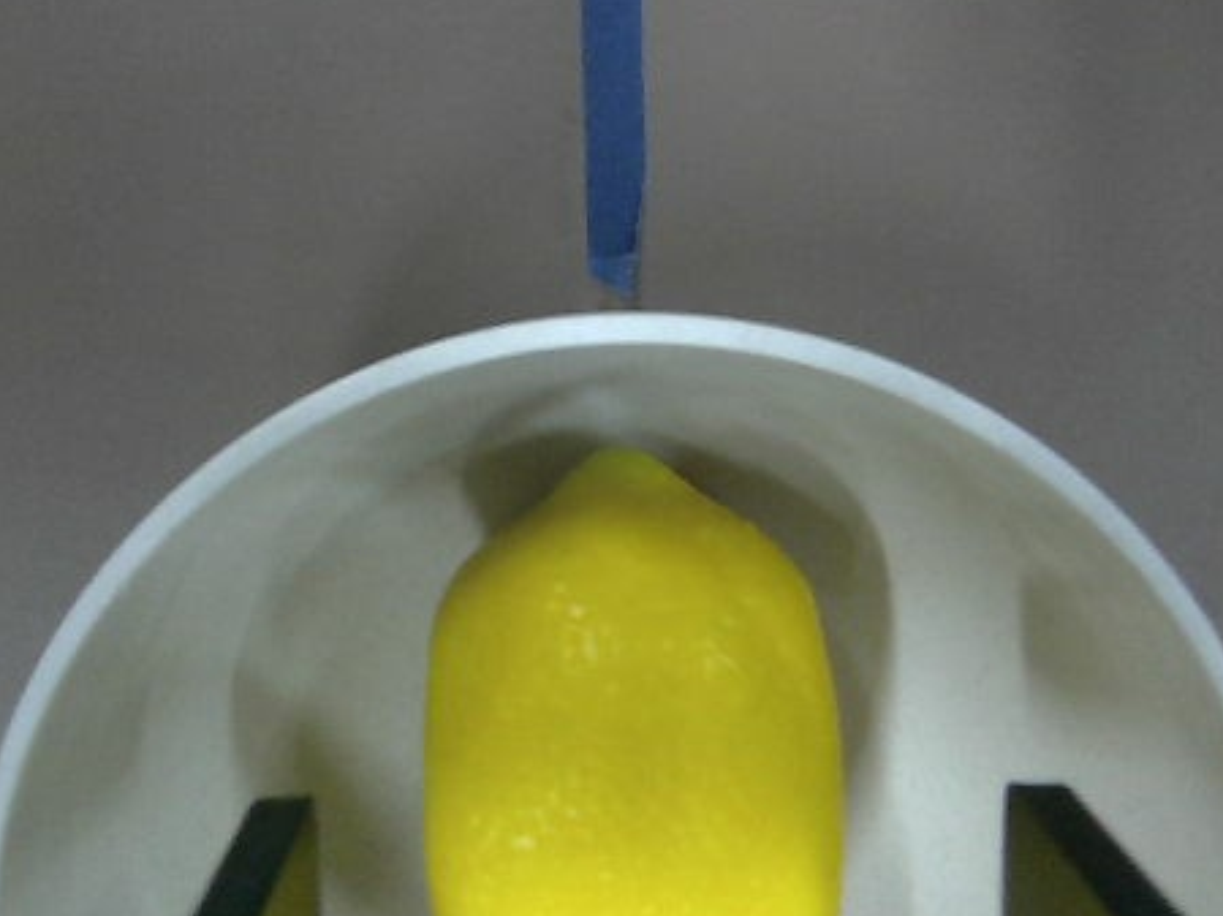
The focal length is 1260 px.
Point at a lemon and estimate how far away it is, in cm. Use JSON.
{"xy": [637, 808], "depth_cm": 15.9}
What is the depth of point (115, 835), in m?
0.171
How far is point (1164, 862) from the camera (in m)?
0.164
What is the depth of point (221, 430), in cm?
21.1
